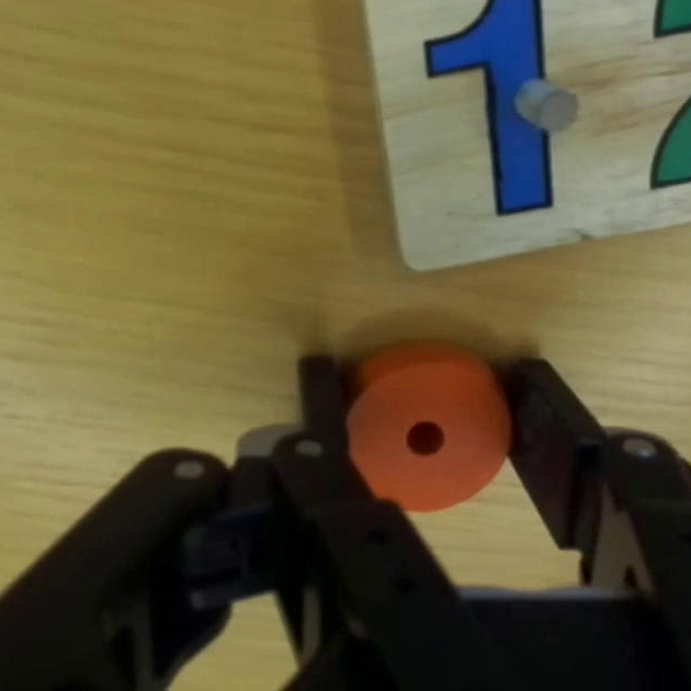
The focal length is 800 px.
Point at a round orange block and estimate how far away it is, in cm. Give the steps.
Location: (426, 418)
Endpoints: (428, 343), (428, 510)
Apparent size = 510 - 343 = 167 px
True size: about 3.4 cm
Distance from the camera = focal length * true size / apparent size = 800 * 3.4 / 167 = 16.3 cm
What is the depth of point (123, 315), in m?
0.162
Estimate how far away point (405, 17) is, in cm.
13.3
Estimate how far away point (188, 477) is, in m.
0.116
